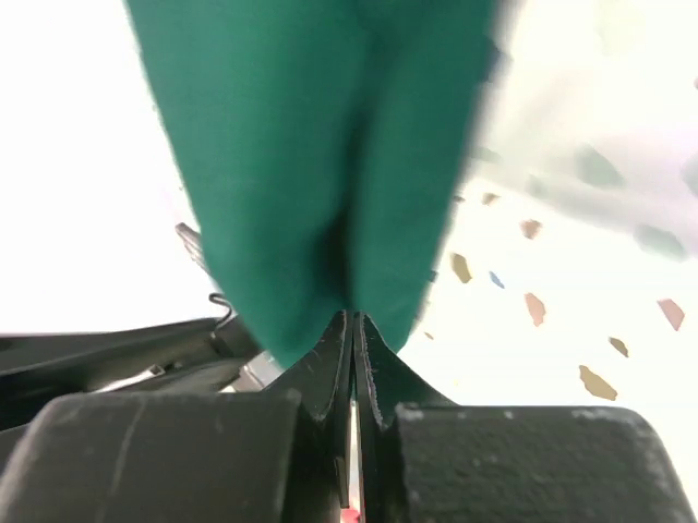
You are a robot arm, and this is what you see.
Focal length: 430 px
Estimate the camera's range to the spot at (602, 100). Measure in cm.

12.3

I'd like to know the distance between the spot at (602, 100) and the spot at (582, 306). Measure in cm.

8.0

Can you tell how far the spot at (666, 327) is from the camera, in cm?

14.5

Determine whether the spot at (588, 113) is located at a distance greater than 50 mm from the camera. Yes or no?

yes

